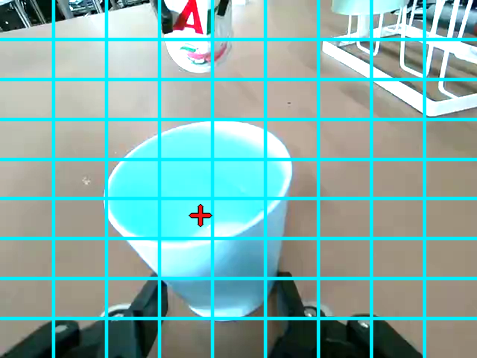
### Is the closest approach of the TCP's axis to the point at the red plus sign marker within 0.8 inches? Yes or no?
No.

